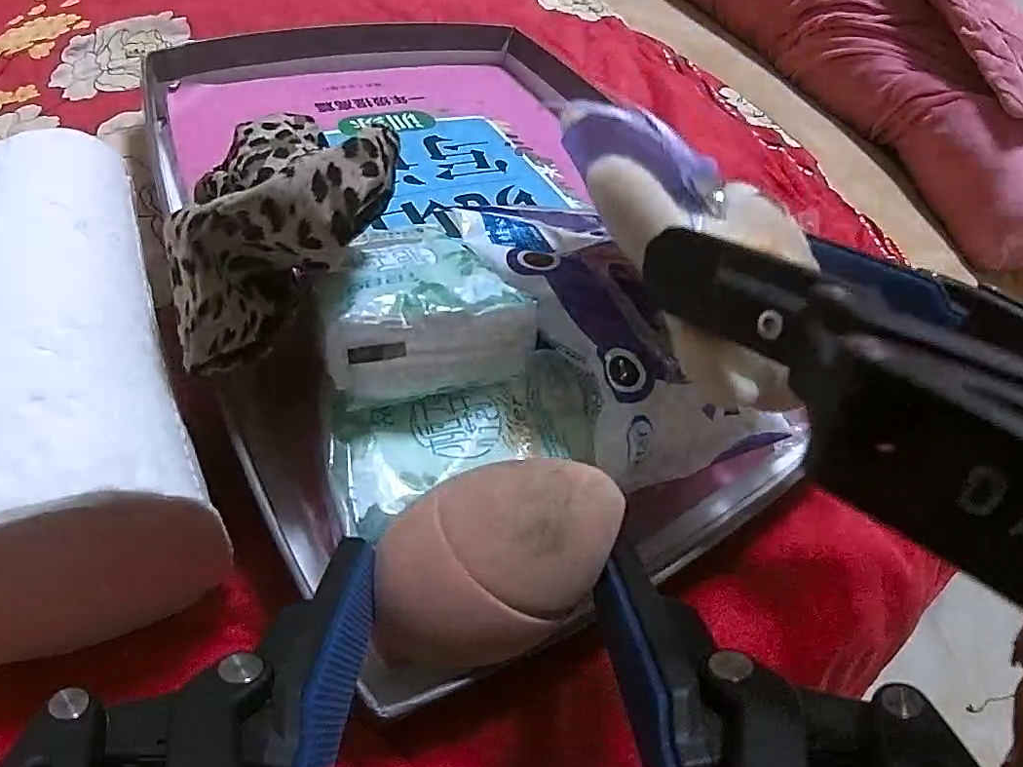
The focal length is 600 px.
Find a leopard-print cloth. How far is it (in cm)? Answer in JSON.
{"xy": [285, 203], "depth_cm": 10.3}
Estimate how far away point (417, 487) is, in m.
0.14
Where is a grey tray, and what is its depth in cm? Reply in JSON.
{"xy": [275, 401], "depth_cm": 14.5}
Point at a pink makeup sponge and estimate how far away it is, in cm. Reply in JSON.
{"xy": [485, 563], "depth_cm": 10.6}
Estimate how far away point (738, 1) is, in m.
0.56
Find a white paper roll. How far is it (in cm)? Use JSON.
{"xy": [31, 493], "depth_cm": 7.7}
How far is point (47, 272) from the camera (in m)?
0.10
